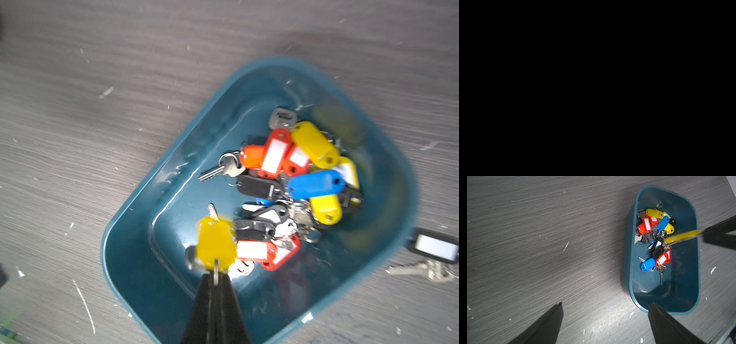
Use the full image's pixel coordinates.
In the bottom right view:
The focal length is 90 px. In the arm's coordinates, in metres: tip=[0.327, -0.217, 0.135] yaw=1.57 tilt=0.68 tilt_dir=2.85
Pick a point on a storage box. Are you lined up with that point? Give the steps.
Storage box: at (682, 295)
Where the gripper would land, going straight down: (591, 290)
Error right in the picture: about 0.205 m
Error up in the picture: about -0.013 m
Picture right, in the arm's axes = (cos(yaw), sin(yaw)) = (cos(1.57), sin(1.57)) = (0.001, 1.000)
Picture up, in the arm's axes = (-sin(yaw), cos(yaw)) = (-1.000, 0.001)
Move = error right * picture right + error up * picture up = 0.205 * (0.001, 1.000) + (-0.013) * (-1.000, 0.001) = (0.013, 0.205) m
Target = tip + move = (0.327, -0.217) + (0.013, 0.205) = (0.340, -0.012) m
Distance to move = sqrt(0.013^2 + 0.205^2) = 0.205 m
Lined up (within 0.02 m)? 0.205 >= 0.02, so no
